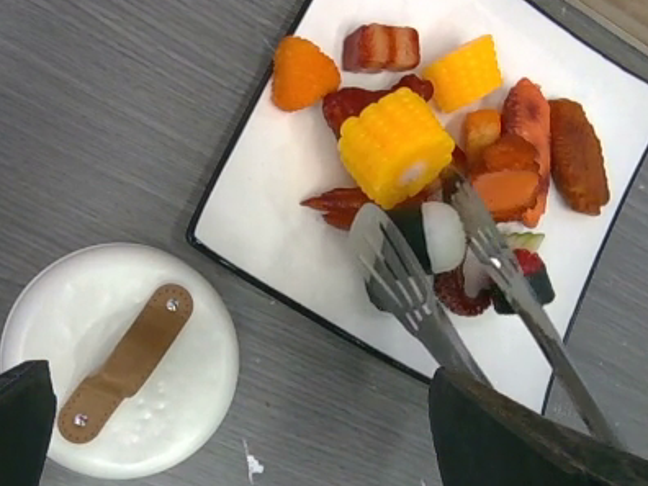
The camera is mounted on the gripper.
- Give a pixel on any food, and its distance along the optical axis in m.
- (395,144), 0.290 meters
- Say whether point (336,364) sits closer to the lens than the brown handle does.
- No
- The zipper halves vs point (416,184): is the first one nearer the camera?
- I'd need a view that shows the zipper halves, and this one doesn't.
